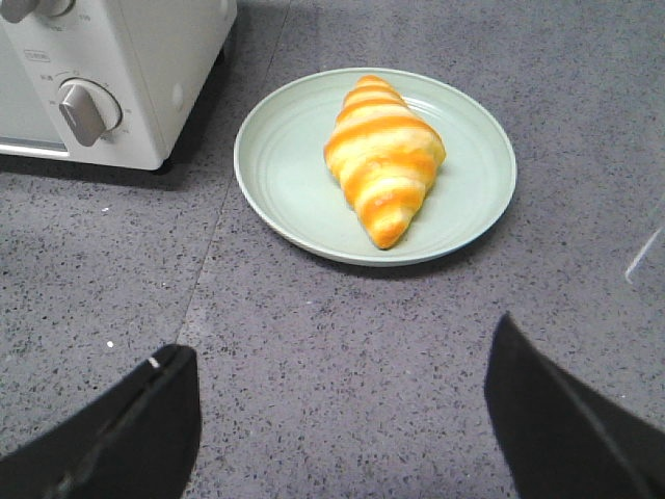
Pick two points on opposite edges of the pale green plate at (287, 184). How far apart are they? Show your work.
Real span: about 18.9 cm
Edge pixels: (235, 166), (515, 166)
Span in the image = 515 - 235 = 280 px
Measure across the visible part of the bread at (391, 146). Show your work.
Real span: about 7.1 cm
Edge pixels: (344, 193), (421, 118)
Span in the image = sqrt((421 - 344)^2 + (193 - 118)^2) = 107 px
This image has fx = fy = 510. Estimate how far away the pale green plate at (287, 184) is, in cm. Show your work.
Depth = focal length * real span / span in the image = 510 * 18.9 / 280 = 34.4 cm
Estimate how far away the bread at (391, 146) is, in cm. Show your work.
Depth = focal length * real span / span in the image = 510 * 7.1 / 107 = 33.8 cm
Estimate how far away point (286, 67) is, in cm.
46.6
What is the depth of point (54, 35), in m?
0.268
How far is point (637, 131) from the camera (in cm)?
41.4
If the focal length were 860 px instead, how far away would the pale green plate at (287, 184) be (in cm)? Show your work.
Depth = focal length * real span / span in the image = 860 * 18.9 / 280 = 58.0 cm
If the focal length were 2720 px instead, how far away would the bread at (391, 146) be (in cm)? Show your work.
Depth = focal length * real span / span in the image = 2720 * 7.1 / 107 = 180.5 cm
